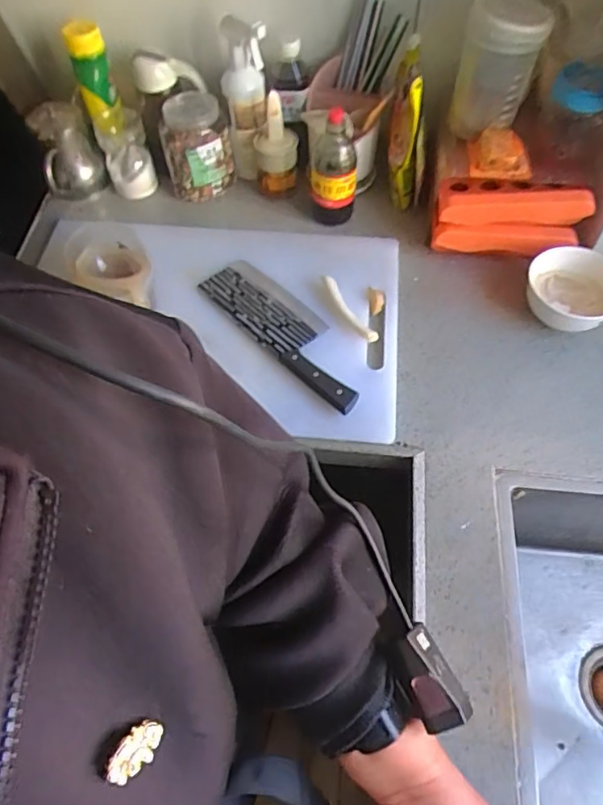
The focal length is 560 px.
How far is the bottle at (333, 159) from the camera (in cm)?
84.8
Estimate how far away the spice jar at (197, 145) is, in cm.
91.0
